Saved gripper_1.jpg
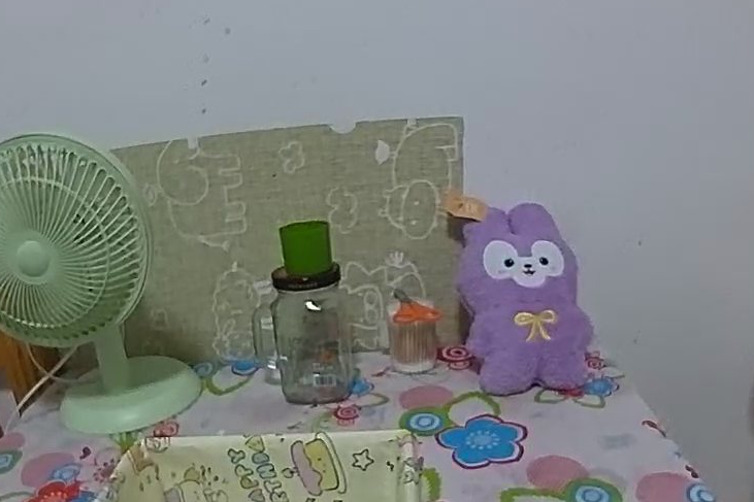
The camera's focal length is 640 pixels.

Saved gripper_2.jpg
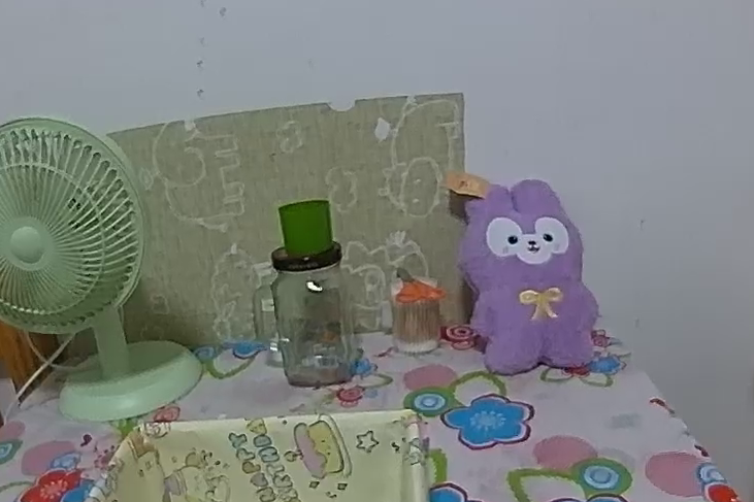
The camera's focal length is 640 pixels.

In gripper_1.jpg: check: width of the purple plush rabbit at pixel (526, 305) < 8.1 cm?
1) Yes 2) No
2
